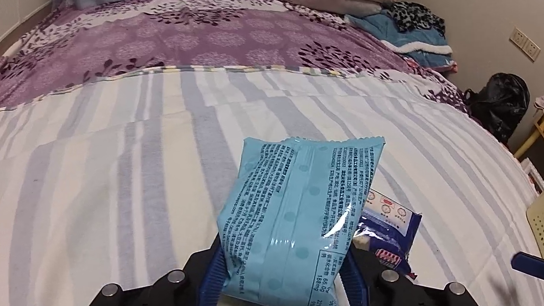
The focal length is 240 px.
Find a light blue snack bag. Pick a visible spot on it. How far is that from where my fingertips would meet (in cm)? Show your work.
Where the fingertips would meet: pixel (280, 233), depth ≈ 13.1 cm
Light blue snack bag: pixel (288, 217), depth ≈ 9.8 cm
Forward = object depth − fingertip depth = 9.8 − 13.1 = -3.3 cm
Right of the fingertips ≈ 0.3 cm
Down from the fingertips ≈ -1.6 cm
Straight-line distance = √(forward² + right² + down²) = √((-3.3)² + 0.3² + (-1.6)²) = 3.7 cm
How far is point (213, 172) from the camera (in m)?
0.175
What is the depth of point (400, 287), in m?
0.067
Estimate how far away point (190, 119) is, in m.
0.215
